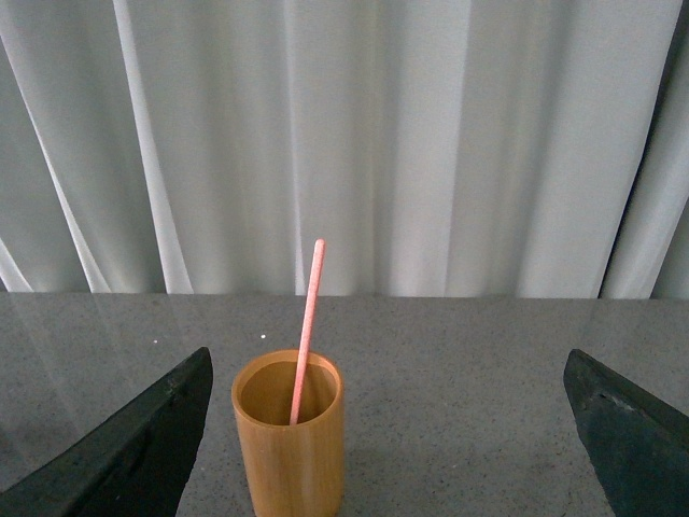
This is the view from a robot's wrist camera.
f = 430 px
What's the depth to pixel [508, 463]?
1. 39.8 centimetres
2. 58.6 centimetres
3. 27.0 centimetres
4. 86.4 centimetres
1
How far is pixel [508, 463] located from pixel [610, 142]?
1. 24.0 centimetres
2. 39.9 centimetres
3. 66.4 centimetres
2
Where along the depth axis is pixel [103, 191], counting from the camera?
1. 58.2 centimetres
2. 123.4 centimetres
1
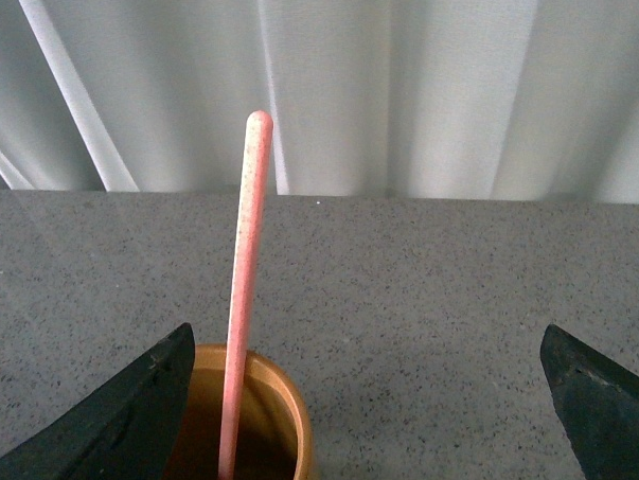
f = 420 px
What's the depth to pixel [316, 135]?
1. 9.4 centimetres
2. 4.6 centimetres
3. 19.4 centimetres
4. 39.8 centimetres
4
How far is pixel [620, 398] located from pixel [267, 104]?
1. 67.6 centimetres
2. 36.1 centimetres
2
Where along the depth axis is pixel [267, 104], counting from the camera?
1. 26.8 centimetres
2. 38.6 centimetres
2
